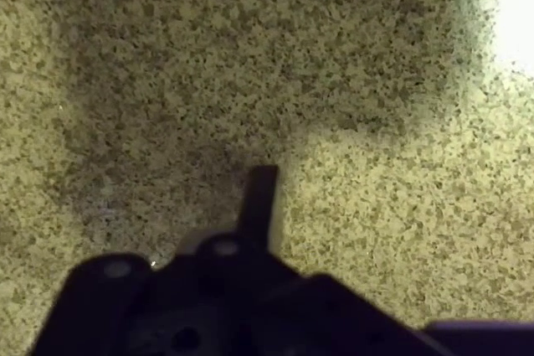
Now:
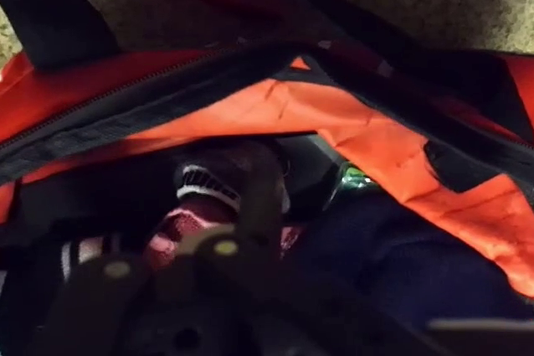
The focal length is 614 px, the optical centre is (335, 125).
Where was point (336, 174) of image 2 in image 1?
out of view
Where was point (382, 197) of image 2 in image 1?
out of view
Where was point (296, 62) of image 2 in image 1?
out of view
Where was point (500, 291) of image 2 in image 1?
out of view
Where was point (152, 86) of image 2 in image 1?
out of view
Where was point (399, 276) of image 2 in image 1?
out of view
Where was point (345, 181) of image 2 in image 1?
out of view
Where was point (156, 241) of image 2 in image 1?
out of view
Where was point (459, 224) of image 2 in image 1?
out of view
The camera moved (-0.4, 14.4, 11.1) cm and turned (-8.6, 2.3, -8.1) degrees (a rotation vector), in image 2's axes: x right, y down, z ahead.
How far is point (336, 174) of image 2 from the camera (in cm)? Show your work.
In image 1: out of view, so can't triangulate
Estimated depth ≈ 36.8 cm
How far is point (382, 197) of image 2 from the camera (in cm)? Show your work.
In image 1: out of view, so can't triangulate
Estimated depth ≈ 33.4 cm
